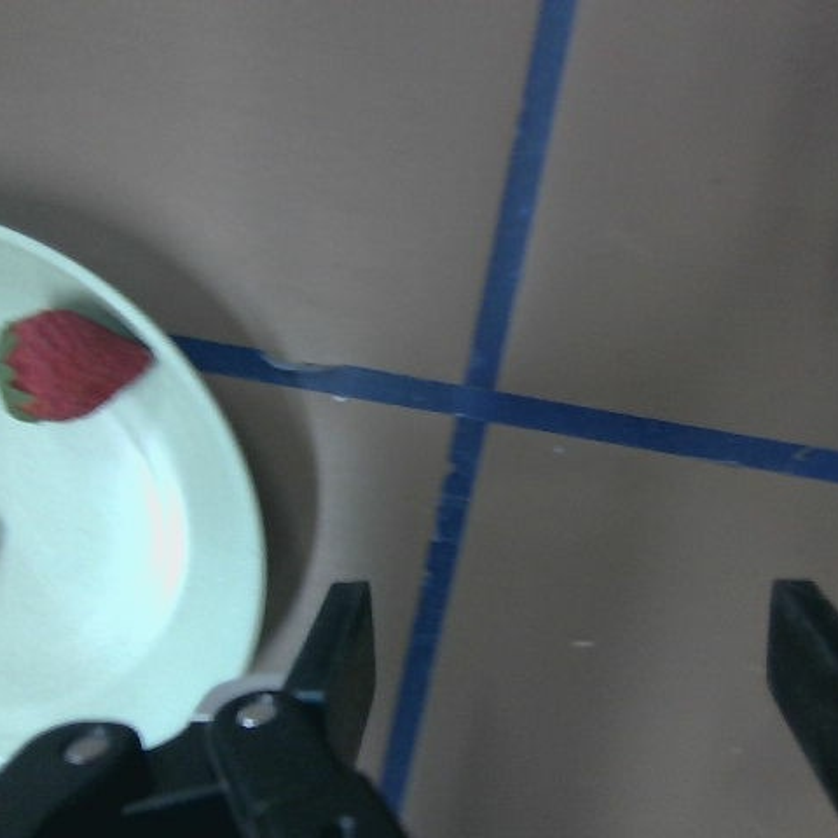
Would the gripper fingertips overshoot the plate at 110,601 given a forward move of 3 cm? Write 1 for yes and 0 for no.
0
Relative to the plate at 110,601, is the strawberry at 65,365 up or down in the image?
Up.
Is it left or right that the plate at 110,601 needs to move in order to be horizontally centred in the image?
Right.
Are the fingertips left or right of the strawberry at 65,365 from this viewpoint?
Right.
